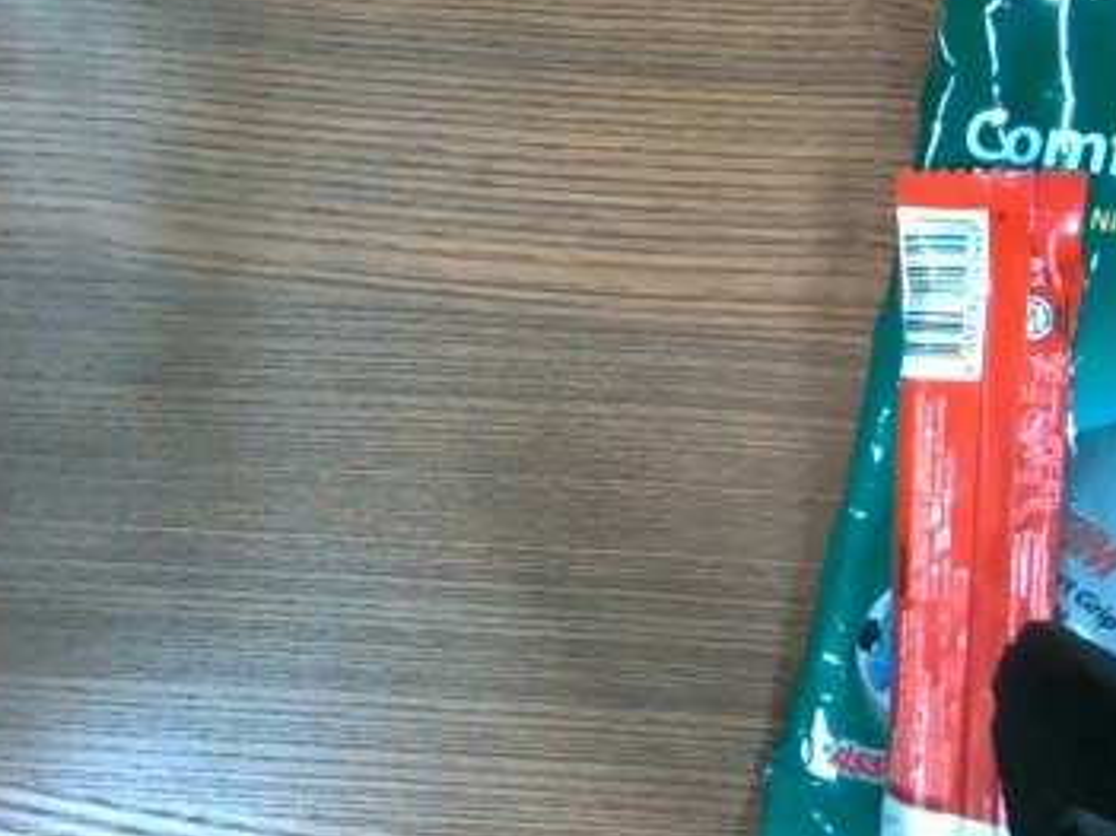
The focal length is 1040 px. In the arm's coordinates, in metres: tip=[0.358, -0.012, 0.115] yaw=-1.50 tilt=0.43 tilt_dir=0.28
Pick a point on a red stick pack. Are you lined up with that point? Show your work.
Red stick pack: at (987, 220)
Spot straight below the gripper: (521, 459)
Error right in the image ≈ 0.087 m
Error up in the image ≈ 0.050 m
Image right, in the arm's axes = (cos(yaw), sin(yaw)) = (cos(-1.50), sin(-1.50)) = (0.071, -0.997)
Image up, in the arm's axes = (-sin(yaw), cos(yaw)) = (0.997, 0.071)
Move = error right · image right + error up · image up = 0.087 · (0.071, -0.997) + 0.050 · (0.997, 0.071) = (0.056, -0.083) m
New position = tip + move = (0.358, -0.012) + (0.056, -0.083) = (0.414, -0.095) m
Length of the move = √(0.056² + (-0.083)²) = 0.100 m
Lined up (within 0.02 m)? 0.100 ≥ 0.02, so no
